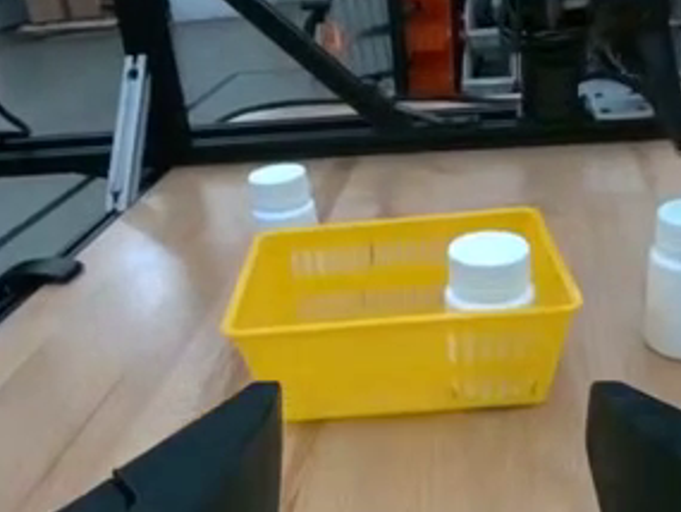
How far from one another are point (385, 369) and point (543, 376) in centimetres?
7.2

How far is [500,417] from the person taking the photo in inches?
13.70

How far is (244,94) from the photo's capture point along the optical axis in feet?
11.005

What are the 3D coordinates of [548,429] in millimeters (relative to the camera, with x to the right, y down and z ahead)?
(91, 76, 337)

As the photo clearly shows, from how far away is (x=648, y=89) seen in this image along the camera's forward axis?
368 mm

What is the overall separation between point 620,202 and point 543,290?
231 mm

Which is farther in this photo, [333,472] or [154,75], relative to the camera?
[154,75]

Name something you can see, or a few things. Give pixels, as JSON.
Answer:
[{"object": "basket", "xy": [400, 314]}]

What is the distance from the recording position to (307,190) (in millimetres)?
476

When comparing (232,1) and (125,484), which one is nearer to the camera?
(125,484)

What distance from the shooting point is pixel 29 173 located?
31.47 inches

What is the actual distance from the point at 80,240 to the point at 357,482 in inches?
14.67

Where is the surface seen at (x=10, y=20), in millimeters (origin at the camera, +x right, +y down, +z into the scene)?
(-2125, -1515, 5073)

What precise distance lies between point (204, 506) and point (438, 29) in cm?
267.2

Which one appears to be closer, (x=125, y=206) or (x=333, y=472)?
(x=333, y=472)

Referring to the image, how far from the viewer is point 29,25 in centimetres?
508.7

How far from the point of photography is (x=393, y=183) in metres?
0.645

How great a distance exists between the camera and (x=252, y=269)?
1.269ft
